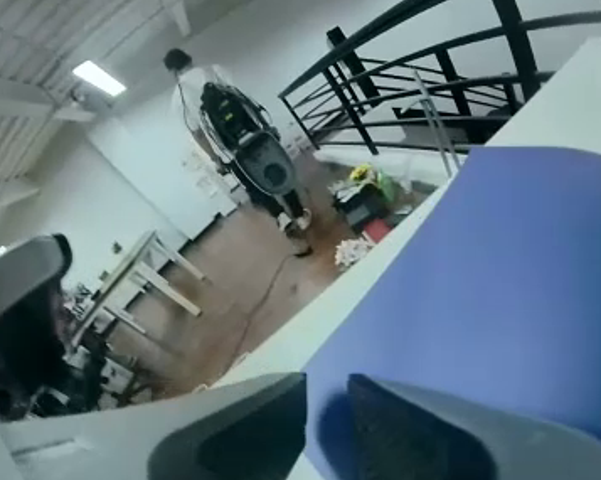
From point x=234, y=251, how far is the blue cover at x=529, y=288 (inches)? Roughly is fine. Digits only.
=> 111
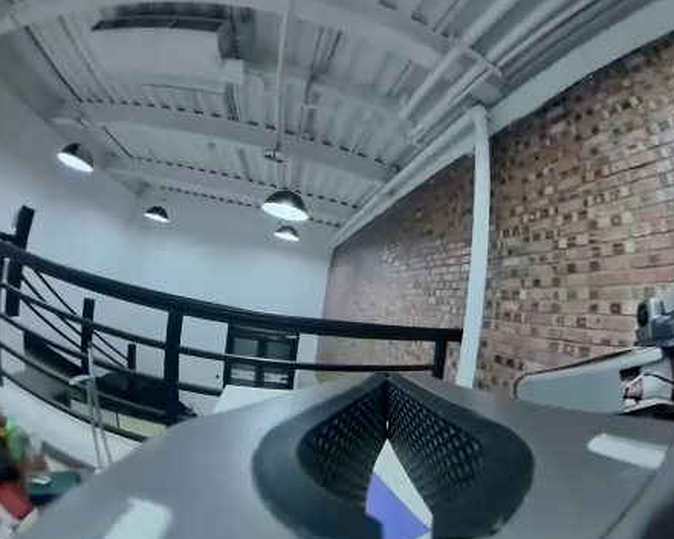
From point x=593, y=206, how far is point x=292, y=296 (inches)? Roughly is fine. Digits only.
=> 226
